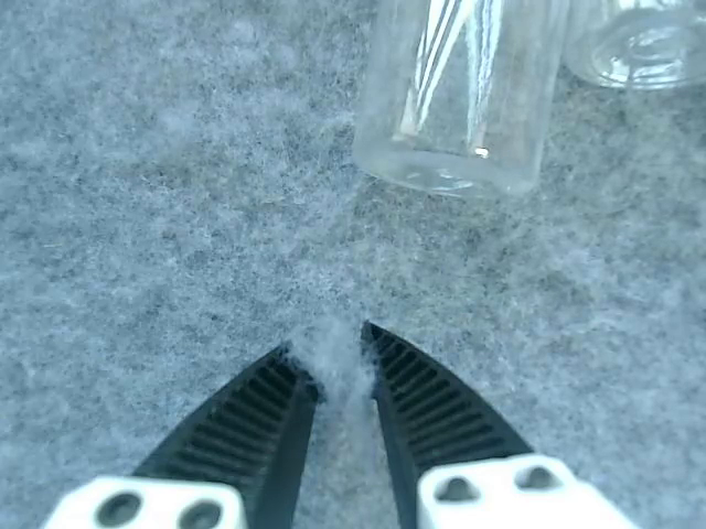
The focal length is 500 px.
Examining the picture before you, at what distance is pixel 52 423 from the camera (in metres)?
0.139

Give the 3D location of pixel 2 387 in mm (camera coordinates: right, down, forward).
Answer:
(-98, 35, 140)

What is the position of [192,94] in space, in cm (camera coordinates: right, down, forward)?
(-4.5, -4.7, 13.9)

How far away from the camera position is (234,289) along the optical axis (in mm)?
136

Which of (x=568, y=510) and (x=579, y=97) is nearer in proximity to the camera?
(x=568, y=510)

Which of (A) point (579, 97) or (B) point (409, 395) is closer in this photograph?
(B) point (409, 395)

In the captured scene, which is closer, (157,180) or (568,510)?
(568,510)

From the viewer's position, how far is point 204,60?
139mm

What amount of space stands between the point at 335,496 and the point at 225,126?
0.104 metres

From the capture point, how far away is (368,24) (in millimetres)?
136

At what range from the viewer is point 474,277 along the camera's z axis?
131 millimetres

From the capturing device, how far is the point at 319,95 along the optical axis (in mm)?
136

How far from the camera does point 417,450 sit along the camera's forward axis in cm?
9.1

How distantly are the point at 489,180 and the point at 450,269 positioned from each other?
0.025m

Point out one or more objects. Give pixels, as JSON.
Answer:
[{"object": "clear bottle", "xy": [463, 99]}]

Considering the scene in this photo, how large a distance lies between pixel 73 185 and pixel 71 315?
1.44 inches

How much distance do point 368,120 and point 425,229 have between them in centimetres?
3.3

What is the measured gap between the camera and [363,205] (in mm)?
134
